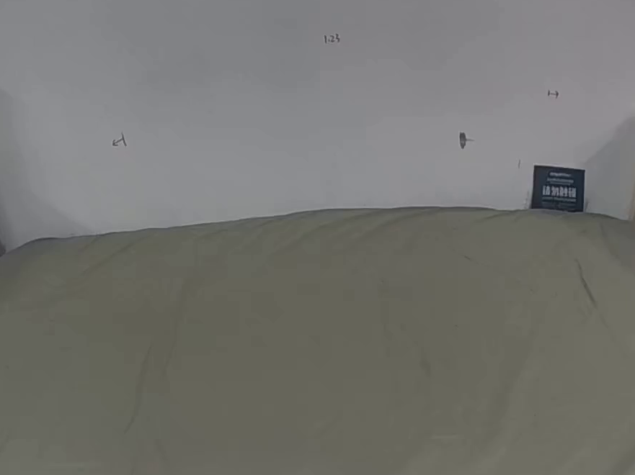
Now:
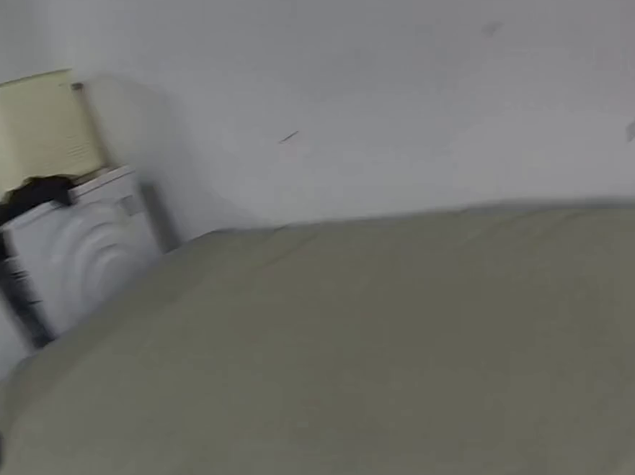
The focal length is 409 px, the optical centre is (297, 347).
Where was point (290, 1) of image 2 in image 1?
[136, 3]
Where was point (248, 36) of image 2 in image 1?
[89, 37]
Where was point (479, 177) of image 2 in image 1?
[303, 186]
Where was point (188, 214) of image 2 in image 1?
[12, 221]
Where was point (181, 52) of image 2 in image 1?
[23, 50]
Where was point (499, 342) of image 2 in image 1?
[301, 348]
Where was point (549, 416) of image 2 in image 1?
[348, 418]
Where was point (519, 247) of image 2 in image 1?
[332, 254]
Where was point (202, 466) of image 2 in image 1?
out of view
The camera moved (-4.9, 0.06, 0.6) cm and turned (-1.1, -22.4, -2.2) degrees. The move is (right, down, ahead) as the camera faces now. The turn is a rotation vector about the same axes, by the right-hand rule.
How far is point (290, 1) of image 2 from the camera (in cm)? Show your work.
In image 1: (136, 3)
Lens distortion: too large to triangulate
Estimated depth ≈ 88.6 cm
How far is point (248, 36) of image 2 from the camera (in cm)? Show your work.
In image 1: (89, 37)
Lens distortion: too large to triangulate
Estimated depth ≈ 99.3 cm
